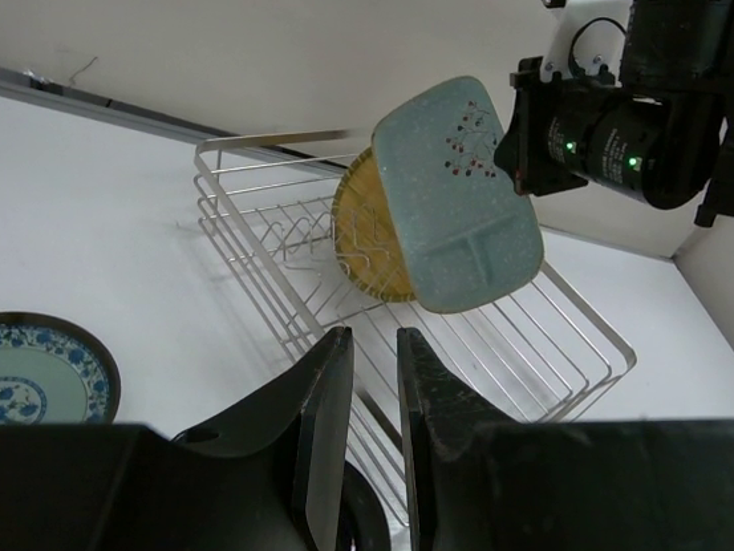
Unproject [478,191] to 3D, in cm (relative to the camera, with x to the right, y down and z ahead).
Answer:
(10.2, -7.6, 46.8)

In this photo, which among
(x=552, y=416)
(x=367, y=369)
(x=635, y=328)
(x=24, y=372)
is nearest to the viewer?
(x=24, y=372)

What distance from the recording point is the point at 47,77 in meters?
0.639

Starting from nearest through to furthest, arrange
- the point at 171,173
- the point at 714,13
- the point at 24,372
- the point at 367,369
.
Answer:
the point at 714,13 < the point at 24,372 < the point at 367,369 < the point at 171,173

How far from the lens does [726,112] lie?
0.261 meters

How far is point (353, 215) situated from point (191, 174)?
209mm

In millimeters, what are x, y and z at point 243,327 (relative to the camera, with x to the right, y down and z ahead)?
(-119, 50, 510)

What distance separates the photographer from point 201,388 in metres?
0.450

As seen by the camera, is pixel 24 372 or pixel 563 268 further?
pixel 563 268

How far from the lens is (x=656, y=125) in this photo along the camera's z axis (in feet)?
0.909

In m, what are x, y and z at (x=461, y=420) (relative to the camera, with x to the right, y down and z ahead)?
(0.015, 0.023, 0.080)

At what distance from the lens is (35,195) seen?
0.526 m

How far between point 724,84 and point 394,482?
377 mm

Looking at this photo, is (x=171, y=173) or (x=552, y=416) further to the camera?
(x=171, y=173)

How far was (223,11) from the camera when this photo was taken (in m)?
0.607

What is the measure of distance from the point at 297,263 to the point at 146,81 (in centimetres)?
30.7

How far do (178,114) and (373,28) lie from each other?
0.909 ft

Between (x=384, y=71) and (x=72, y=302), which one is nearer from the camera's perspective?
(x=72, y=302)

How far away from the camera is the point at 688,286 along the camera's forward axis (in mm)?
923

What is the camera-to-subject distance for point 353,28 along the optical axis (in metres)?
0.636

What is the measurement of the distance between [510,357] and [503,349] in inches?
0.48

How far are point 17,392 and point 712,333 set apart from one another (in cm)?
94.9

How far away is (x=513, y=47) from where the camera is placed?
2.210 ft
